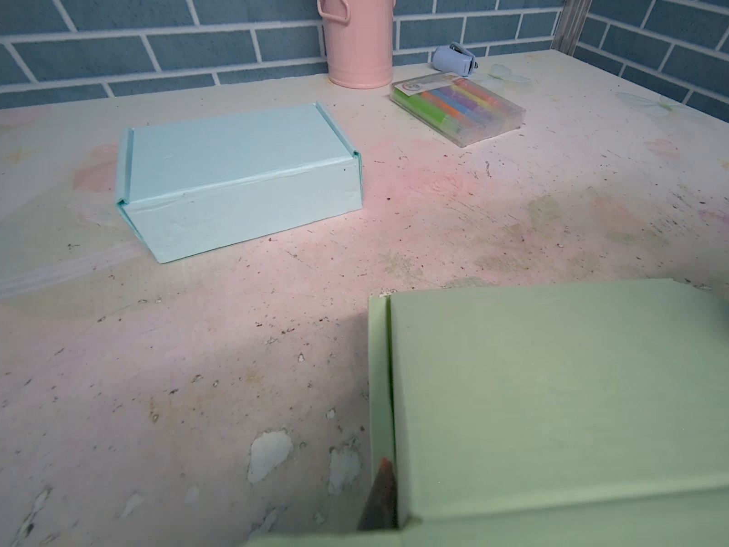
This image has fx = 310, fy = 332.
Q: Which is nearer the gripper: the closed light blue box at pixel (x=235, y=180), or the green box at pixel (x=596, y=402)?
A: The green box.
